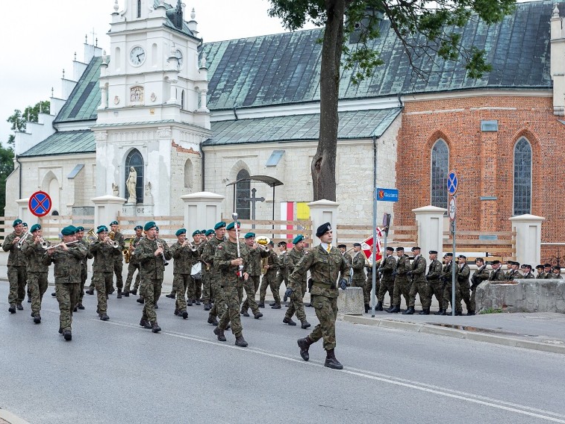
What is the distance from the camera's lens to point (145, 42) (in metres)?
38.0

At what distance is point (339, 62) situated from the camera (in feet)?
66.6

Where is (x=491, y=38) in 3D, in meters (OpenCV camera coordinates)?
(10.07, -8.36, 35.53)

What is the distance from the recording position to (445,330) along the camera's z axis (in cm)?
1323

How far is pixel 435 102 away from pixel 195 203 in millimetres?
17138

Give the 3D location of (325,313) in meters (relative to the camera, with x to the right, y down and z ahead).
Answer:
(0.56, 1.33, 9.69)

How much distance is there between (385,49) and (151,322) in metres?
29.0

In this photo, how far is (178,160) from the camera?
122 ft

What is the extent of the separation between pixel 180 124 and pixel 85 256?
25.3 meters

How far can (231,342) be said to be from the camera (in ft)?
37.7

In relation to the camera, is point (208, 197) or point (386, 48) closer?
point (208, 197)

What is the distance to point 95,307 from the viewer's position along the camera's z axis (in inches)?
630

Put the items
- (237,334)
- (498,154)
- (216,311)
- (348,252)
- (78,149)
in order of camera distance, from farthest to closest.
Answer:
(78,149) > (498,154) > (348,252) > (216,311) > (237,334)

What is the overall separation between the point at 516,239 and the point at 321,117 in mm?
6600

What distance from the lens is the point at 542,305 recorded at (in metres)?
16.6

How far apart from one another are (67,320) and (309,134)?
25.5 m

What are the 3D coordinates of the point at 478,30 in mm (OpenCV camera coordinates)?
(9696, -8977, 36431)

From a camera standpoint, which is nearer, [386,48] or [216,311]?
[216,311]

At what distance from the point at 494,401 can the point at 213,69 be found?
3841 centimetres

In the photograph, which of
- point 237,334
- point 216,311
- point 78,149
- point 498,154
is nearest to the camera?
point 237,334

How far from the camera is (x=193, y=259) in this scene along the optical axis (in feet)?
52.0

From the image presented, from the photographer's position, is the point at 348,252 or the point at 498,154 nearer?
the point at 348,252

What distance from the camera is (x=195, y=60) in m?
39.9
